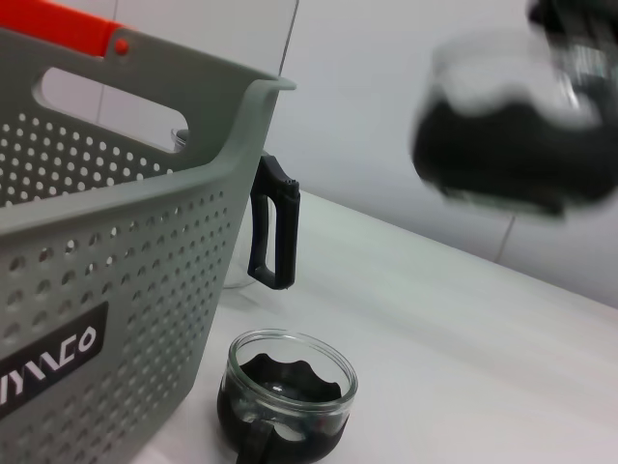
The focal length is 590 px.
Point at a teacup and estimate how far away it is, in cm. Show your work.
Pixel: (287, 400)
Edge pixels: (217, 396), (353, 396)
Span in the image = 353 - 217 = 136 px
Actual span ≈ 7.4 cm
Depth = focal length × actual span / span in the image = 590 × 7.4 / 136 = 32.1 cm
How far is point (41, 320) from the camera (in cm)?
17.4
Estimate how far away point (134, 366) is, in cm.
24.3
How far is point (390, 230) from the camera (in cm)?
84.6
